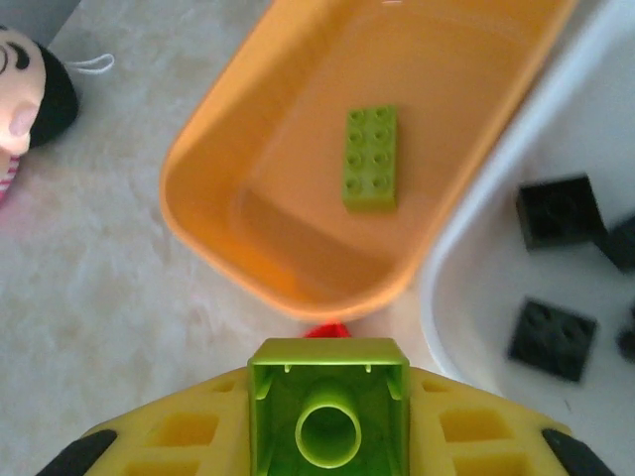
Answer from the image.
which one is more distant the spot at pixel (151, 427) or the spot at pixel (184, 27)
Use a full sentence.
Between the spot at pixel (184, 27) and the spot at pixel (151, 427), the one that lies farther from the camera is the spot at pixel (184, 27).
Please report the distance between the lens and the spot at pixel (535, 223). [inches] Use a full sentence.
The depth of the spot at pixel (535, 223) is 7.7in.
I need to know which is nearer the camera, the spot at pixel (157, 48) or the spot at pixel (242, 433). Use a full sentence.
For the spot at pixel (157, 48) versus the spot at pixel (242, 433), closer to the camera is the spot at pixel (242, 433).
what is distance of the spot at pixel (95, 117) to the camera
[inches] Use a full sentence.
The depth of the spot at pixel (95, 117) is 14.6in.
What's the z-distance of the spot at pixel (307, 155) from the camera? [inches] Use a full sentence.
In this image, the depth of the spot at pixel (307, 155) is roughly 10.9in.
Can you estimate how far the spot at pixel (535, 223) is from the spot at pixel (157, 48)? [inches] Use a full sentence.
The vector from the spot at pixel (157, 48) to the spot at pixel (535, 223) has a length of 14.4in.
How distant is the spot at pixel (184, 27) from the spot at pixel (151, 427)? [inches] Use a full sentence.
Measured in 3D, the distance from the spot at pixel (151, 427) to the spot at pixel (184, 27) is 15.8in.
